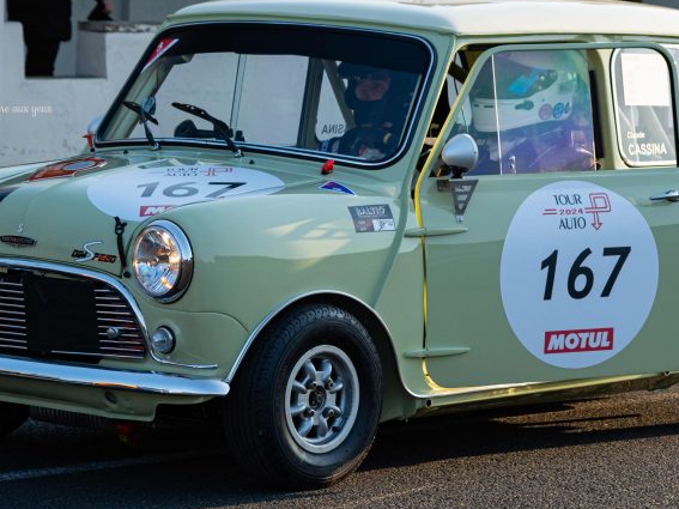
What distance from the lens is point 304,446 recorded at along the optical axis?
1092cm

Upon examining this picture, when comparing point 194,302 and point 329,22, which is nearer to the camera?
point 194,302

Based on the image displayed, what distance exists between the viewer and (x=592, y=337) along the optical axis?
12.3 metres

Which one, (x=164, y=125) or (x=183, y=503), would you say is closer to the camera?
(x=183, y=503)

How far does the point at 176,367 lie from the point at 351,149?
1.67 metres

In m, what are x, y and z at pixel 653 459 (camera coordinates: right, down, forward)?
(1.17, 0.76, 12.43)

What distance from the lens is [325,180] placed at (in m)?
11.6

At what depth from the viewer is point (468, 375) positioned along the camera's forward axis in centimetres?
1169

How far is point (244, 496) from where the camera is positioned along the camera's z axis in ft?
36.0

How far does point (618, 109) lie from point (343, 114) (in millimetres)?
1307

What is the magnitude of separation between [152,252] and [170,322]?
9.0 inches

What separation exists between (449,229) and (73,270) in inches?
58.4

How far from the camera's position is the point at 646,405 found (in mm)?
14328

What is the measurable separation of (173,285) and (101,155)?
101 inches

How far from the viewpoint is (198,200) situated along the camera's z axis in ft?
35.8

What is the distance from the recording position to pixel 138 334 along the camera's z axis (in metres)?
10.6

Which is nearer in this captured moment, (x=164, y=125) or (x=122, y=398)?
(x=122, y=398)

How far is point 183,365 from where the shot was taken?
10.5 metres

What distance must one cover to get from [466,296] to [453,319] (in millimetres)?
100

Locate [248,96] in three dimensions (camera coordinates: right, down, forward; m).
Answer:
(-0.34, -0.59, 12.44)

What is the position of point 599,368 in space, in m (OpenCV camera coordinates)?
(0.96, 0.42, 12.34)
